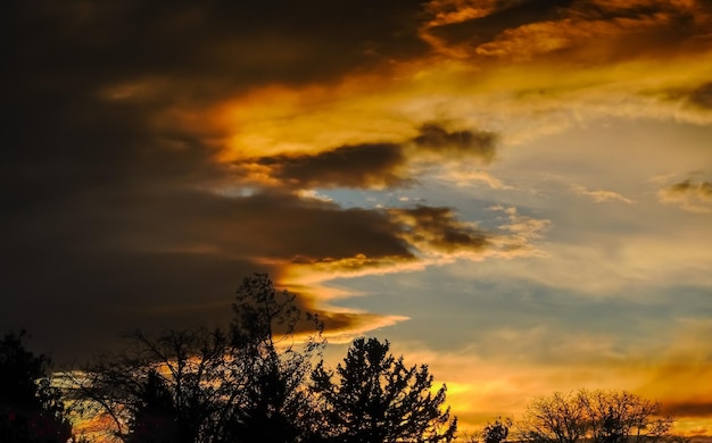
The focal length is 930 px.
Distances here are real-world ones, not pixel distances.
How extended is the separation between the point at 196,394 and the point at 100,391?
5.94 m

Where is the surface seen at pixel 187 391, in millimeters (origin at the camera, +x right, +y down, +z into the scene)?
(-9388, 9451, 51875)

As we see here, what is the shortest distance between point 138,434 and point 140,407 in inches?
114

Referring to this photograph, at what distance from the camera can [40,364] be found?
44.8 metres

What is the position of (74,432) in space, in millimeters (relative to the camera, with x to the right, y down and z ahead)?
(-15769, 11819, 52281)

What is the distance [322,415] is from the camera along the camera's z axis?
59750 mm

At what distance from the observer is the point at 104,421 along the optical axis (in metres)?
53.0

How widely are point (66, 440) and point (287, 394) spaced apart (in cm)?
1199

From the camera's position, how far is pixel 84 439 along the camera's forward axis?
1809 inches

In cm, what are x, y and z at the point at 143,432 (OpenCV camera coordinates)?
(-1128, 1122, 4962)

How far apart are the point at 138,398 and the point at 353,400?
17141mm

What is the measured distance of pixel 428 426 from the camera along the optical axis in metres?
65.8

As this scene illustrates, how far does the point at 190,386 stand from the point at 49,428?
8.89 m

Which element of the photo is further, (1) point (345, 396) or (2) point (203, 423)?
(1) point (345, 396)

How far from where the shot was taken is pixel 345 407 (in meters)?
64.2

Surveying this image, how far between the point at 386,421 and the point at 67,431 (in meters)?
23.0

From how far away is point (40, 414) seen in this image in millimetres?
44750

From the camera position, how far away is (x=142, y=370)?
52906 mm

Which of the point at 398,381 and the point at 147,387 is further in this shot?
the point at 398,381

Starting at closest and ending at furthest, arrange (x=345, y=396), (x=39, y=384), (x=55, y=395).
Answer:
(x=55, y=395) → (x=39, y=384) → (x=345, y=396)

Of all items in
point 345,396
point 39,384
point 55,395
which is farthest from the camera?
point 345,396

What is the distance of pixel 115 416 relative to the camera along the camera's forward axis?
52.2 metres

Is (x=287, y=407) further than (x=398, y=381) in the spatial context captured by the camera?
No
